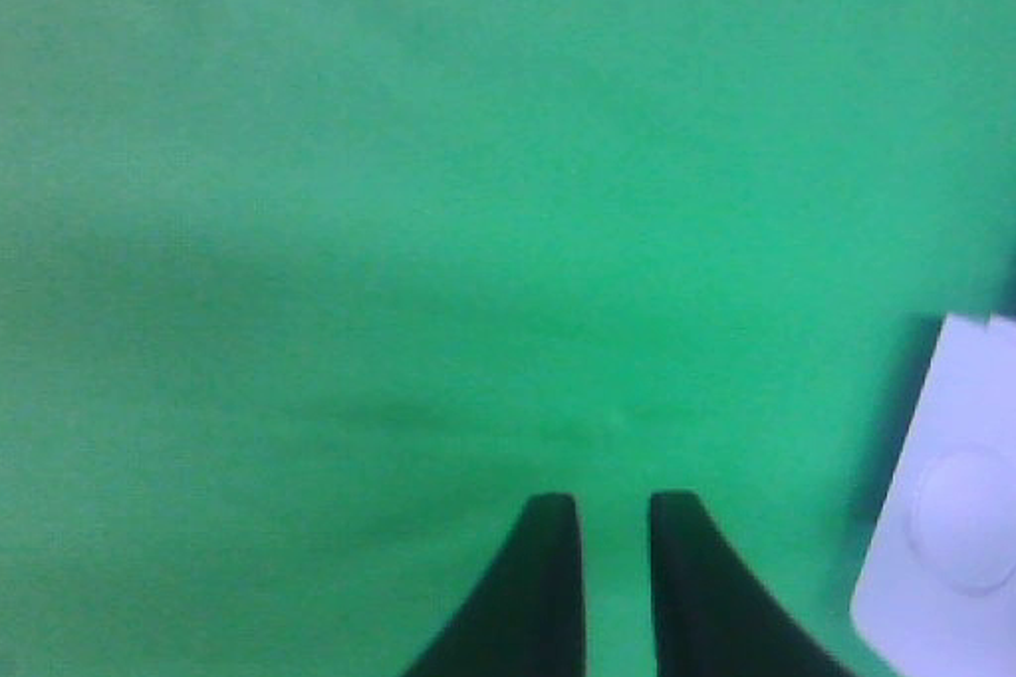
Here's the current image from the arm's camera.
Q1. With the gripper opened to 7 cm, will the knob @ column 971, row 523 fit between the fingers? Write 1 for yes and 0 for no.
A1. 1

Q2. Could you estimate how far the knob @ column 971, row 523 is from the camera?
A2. Approx. 25.2 cm.

